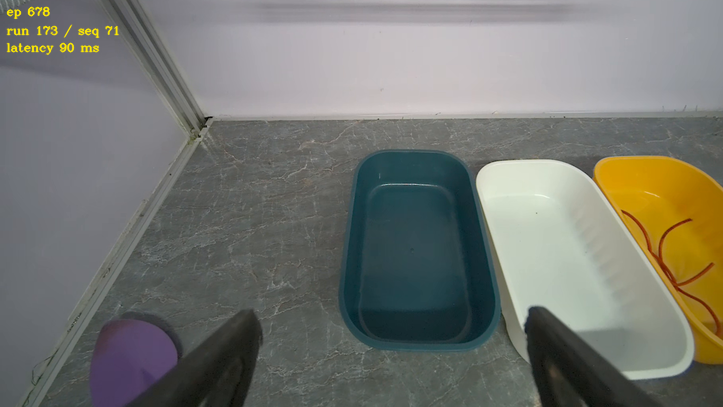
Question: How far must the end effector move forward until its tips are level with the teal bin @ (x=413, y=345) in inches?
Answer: 3.6

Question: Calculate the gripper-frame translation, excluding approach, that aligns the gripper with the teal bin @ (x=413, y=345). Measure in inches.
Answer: right by 1.0; down by 6.0

